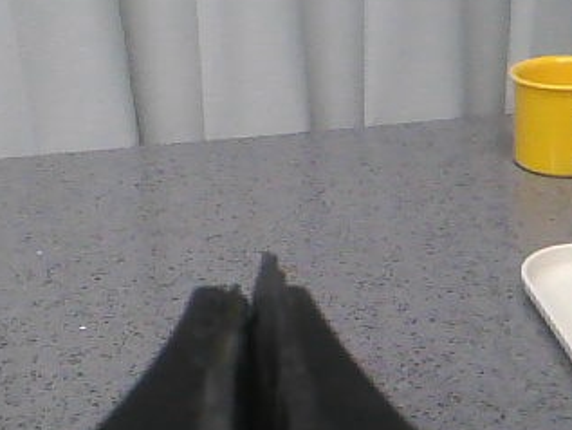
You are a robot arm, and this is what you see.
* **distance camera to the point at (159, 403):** 88 millimetres.
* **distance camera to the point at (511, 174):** 646 millimetres.
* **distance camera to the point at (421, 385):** 425 millimetres.
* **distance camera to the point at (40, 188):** 675 millimetres.
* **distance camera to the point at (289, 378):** 94 millimetres.
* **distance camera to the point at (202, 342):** 103 millimetres.
